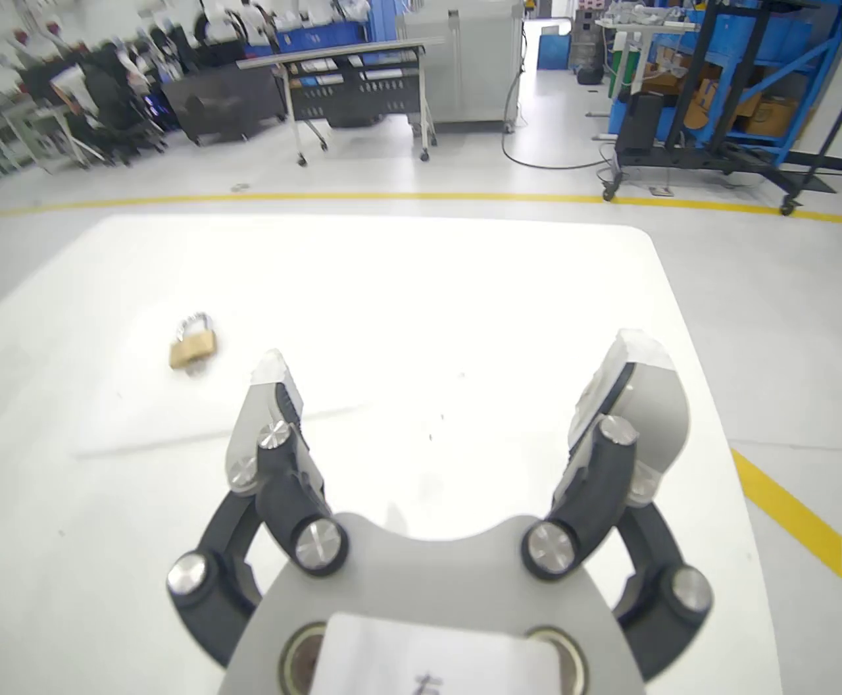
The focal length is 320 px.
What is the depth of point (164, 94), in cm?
358.4
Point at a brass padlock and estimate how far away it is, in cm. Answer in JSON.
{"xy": [197, 346], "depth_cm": 32.7}
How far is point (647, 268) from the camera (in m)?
0.370
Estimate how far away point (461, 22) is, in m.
2.334
